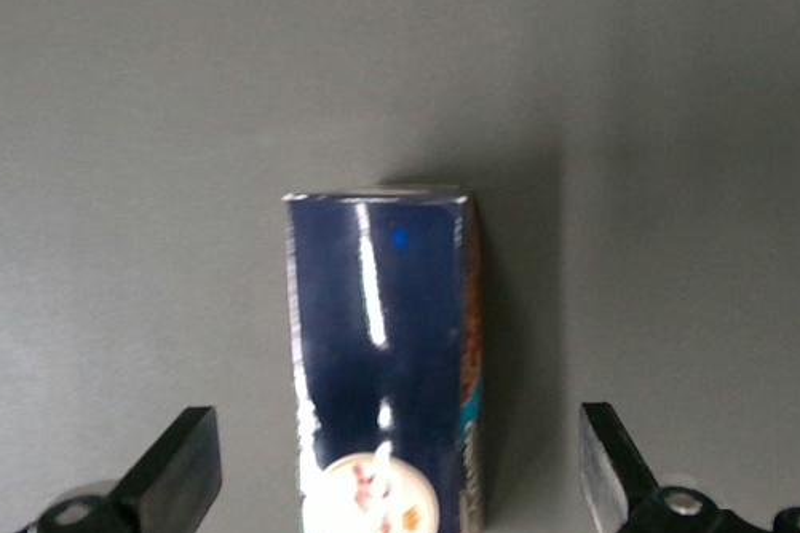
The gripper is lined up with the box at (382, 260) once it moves 0.004 m to the left and 0.033 m up.
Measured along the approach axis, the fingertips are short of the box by 0.025 m.
